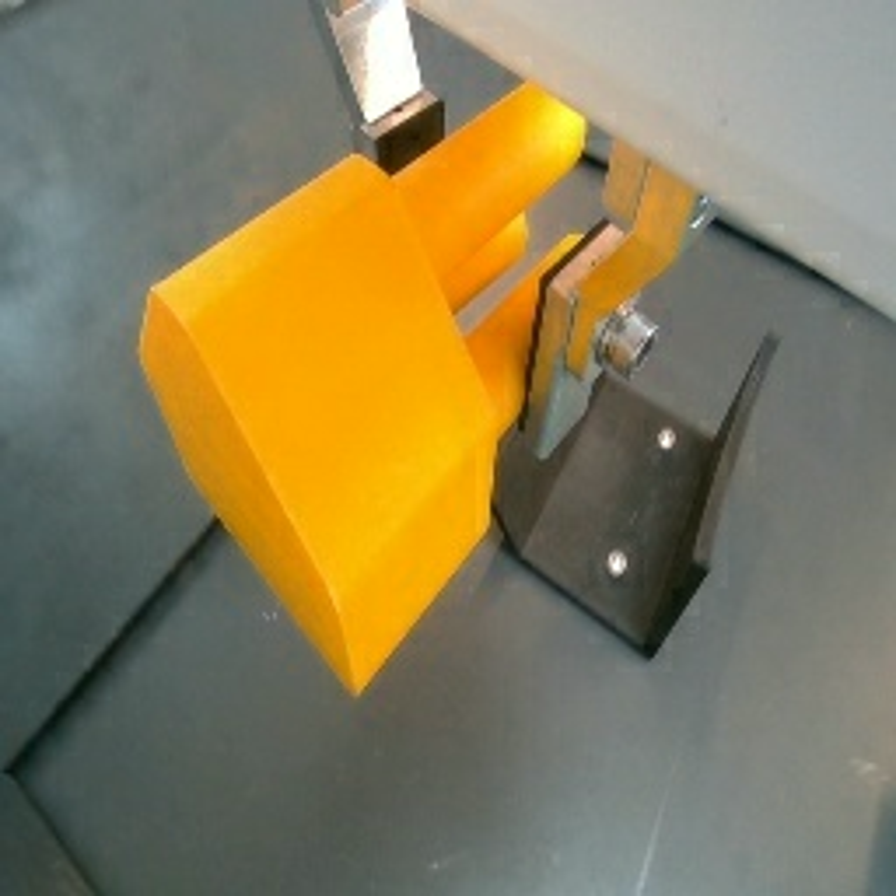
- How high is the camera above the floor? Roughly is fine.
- around 11 inches
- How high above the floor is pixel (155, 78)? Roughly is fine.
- around 5 inches
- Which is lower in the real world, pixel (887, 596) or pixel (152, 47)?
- pixel (887, 596)
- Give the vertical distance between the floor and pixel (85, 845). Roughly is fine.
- around 0 inches
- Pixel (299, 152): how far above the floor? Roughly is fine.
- around 3 inches
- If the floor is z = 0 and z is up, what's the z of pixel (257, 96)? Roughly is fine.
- around 4 inches
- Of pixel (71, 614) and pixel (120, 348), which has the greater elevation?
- pixel (120, 348)
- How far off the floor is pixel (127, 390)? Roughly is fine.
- around 2 inches
